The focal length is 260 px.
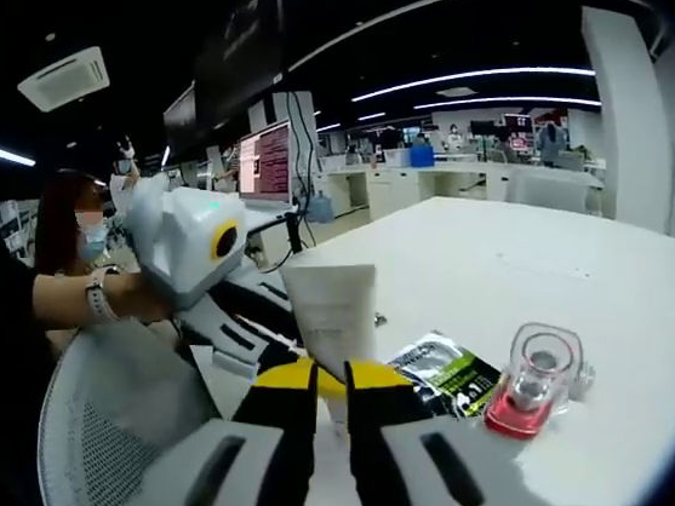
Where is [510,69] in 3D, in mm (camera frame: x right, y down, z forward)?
(2926, -3038, 2662)

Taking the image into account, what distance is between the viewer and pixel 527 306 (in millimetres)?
324

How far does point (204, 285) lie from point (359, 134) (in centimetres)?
553.0

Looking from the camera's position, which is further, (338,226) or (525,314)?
(338,226)

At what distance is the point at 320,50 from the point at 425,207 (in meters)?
3.187

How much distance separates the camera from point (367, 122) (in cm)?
526.5

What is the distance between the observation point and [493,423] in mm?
89

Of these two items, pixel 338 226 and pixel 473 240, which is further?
pixel 338 226

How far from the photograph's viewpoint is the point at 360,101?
16.352 ft

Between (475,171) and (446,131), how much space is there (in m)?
3.368

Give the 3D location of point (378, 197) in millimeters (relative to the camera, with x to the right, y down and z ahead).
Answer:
(518, -691, 3128)

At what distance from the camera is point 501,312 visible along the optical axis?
1.090ft

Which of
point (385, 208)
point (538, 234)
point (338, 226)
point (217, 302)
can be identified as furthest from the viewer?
point (338, 226)

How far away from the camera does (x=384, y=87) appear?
4387 millimetres

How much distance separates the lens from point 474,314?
0.348m

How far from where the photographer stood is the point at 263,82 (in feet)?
1.443

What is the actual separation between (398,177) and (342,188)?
1310 millimetres

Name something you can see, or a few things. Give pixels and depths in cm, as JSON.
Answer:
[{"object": "green-and-black sachet", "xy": [442, 372], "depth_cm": 25.9}]
